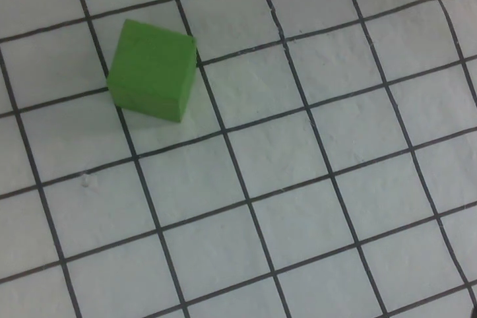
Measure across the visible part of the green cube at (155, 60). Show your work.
Real size: about 4.6 cm
Edges: (141, 113), (165, 28)
Size in pixels = sqrt((165 - 141)^2 + (113 - 28)^2) = 88 px
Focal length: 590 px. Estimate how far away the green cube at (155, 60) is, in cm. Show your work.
Depth = focal length * real size / size in pixels = 590 * 4.6 / 88 = 30.8 cm
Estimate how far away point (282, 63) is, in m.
0.336
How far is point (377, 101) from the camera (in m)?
0.340
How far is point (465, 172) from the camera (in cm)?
33.8
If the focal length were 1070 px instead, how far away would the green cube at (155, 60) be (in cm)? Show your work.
Depth = focal length * real size / size in pixels = 1070 * 4.6 / 88 = 55.9 cm
